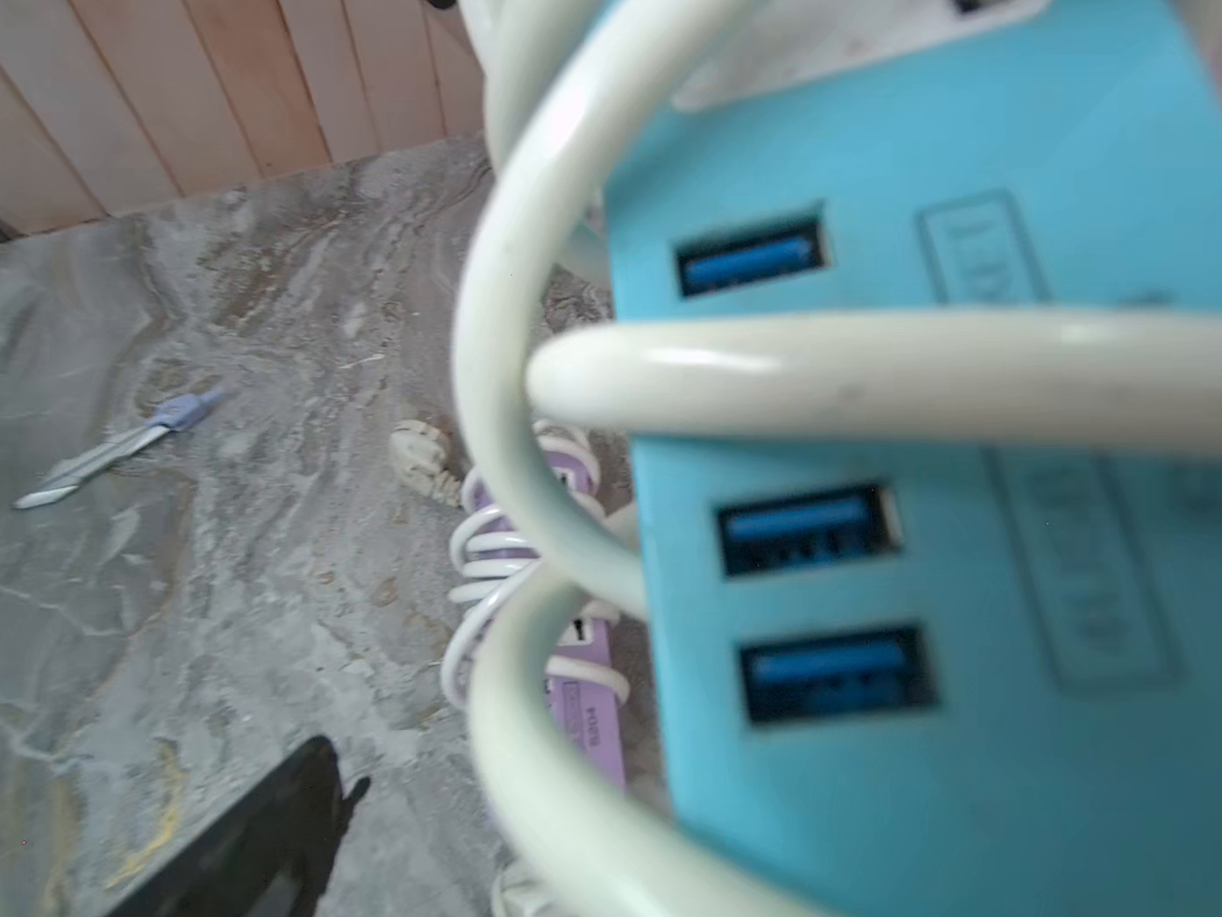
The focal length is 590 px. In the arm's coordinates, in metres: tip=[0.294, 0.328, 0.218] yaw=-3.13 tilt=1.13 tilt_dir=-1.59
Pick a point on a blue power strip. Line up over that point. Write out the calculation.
Blue power strip: at (911, 755)
Where the gripper would land: (638, 771)
Error right in the image: about 0.015 m
Error up in the image: about -0.010 m, ignoring height (the point only appears above the landing spot because of the viewpoint)
Image right, in the arm's axes = (cos(yaw), sin(yaw)) = (cos(-3.13), sin(-3.13)) = (-1.000, -0.012)
Image up, in the arm's axes = (-sin(yaw), cos(yaw)) = (0.012, -1.000)
Move = error right * image right + error up * image up = 0.015 * (-1.000, -0.012) + (-0.010) * (0.012, -1.000) = (-0.015, 0.010) m
Goal = tip + move = (0.294, 0.328) + (-0.015, 0.010) = (0.279, 0.338) m
Length of the move = sqrt((-0.015)^2 + 0.010^2) = 0.018 m
Lined up to begin with (within 0.02 m)? 0.018 < 0.02, so yes
